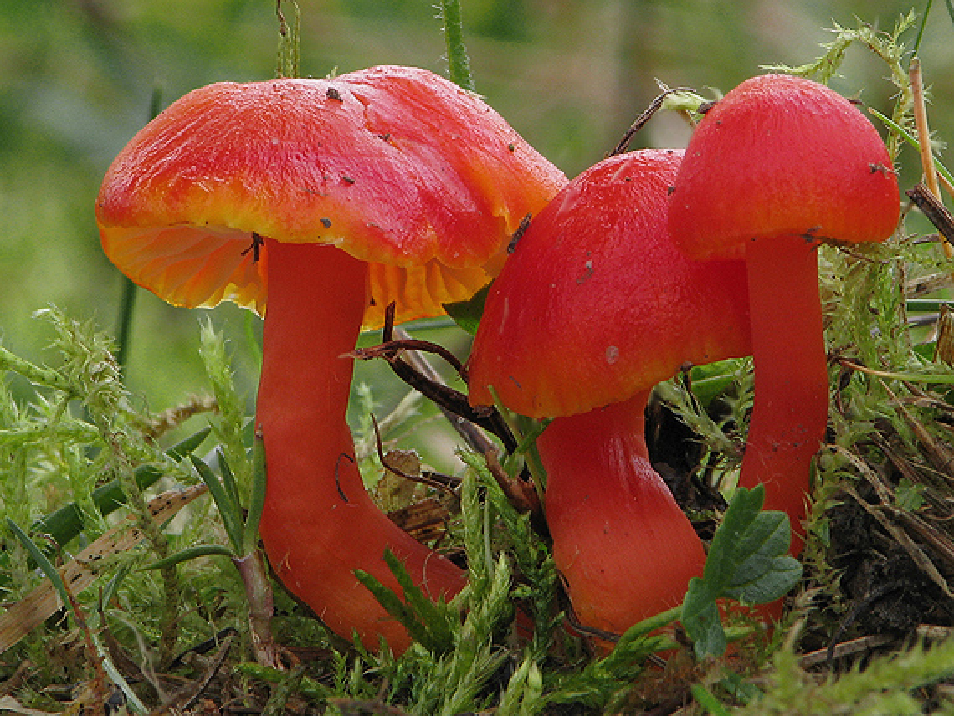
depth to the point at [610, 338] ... 12.0 cm
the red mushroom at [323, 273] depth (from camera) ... 13.7 cm
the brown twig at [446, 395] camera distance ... 14.8 cm
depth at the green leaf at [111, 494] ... 15.1 cm
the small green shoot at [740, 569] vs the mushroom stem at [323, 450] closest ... the small green shoot
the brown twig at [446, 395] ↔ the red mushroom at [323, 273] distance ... 2.1 cm
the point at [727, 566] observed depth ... 11.3 cm
